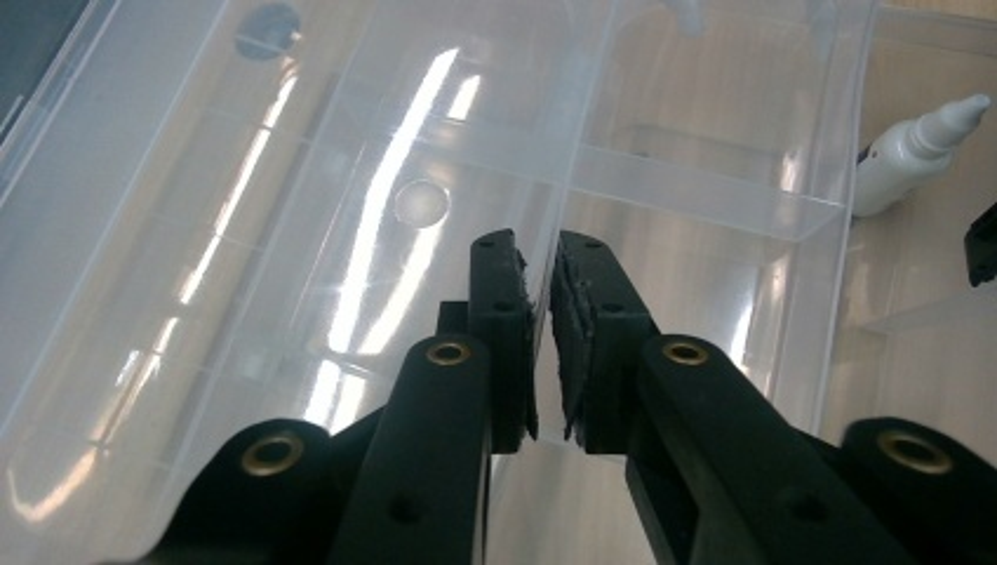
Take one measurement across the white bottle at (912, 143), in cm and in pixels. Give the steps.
Physical span ≈ 2.9 cm
Edges: (899, 124), (934, 176)
Span in pixels = sqrt((934 - 899)^2 + (176 - 124)^2) = 63 px
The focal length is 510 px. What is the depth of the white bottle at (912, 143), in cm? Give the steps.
Distance from the camera = focal length * physical span / span in pixels = 510 * 2.9 / 63 = 23.5 cm
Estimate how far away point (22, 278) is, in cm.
32.9
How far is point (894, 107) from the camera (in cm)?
30.1
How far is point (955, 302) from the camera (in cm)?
23.6
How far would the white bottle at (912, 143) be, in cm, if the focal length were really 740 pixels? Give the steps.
Distance from the camera = focal length * physical span / span in pixels = 740 * 2.9 / 63 = 34.1 cm
